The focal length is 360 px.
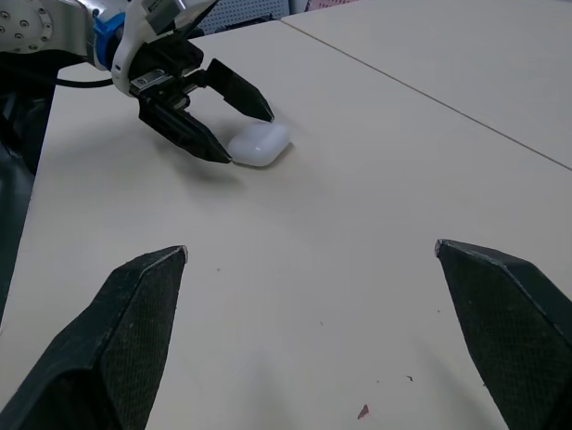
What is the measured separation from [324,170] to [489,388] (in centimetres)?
22.6

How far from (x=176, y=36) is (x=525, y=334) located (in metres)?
0.302

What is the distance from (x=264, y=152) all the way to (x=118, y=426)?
0.824 feet

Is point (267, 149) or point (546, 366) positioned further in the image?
point (267, 149)

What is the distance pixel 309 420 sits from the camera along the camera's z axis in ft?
0.491

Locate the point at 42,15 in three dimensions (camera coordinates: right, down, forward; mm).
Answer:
(-194, -158, 282)

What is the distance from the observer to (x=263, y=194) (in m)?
0.277

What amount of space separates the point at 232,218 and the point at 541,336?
0.706ft

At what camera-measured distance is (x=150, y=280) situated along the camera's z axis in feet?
0.249

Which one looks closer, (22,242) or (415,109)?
(22,242)

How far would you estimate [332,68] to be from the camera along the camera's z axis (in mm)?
450

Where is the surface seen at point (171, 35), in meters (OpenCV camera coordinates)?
(-0.090, -0.141, 0.282)

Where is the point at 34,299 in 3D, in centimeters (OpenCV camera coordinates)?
(-16.0, 5.4, 22.4)

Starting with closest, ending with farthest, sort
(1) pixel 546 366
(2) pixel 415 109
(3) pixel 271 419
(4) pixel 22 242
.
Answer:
(1) pixel 546 366 → (3) pixel 271 419 → (4) pixel 22 242 → (2) pixel 415 109

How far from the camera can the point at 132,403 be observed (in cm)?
6.5

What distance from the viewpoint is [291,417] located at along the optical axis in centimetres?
15.1

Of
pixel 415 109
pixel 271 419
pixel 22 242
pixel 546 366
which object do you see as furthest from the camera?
pixel 415 109

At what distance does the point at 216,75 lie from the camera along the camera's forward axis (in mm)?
319

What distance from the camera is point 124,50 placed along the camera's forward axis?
0.270 meters

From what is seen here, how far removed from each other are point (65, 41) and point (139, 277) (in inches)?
12.37

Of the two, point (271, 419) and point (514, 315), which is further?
point (271, 419)

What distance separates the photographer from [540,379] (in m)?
0.062

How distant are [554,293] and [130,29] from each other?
29.6 centimetres
